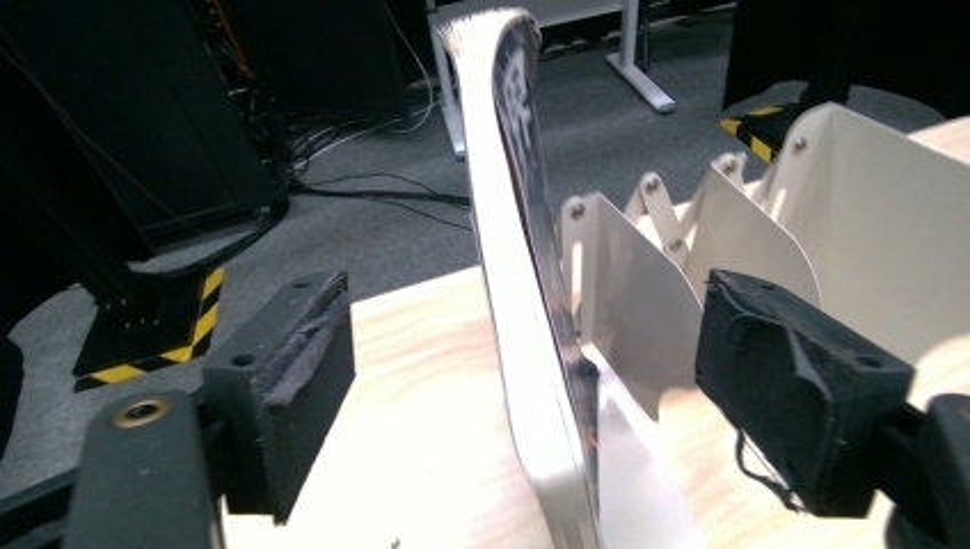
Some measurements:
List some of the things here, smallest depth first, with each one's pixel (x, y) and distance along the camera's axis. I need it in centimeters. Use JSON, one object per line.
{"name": "yellow black striped base", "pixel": [209, 296], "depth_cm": 146.2}
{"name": "yellow black striped base", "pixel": [762, 131], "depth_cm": 159.6}
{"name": "white metal table leg", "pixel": [451, 113], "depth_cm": 197.5}
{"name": "white metal table leg", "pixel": [623, 60], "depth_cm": 202.1}

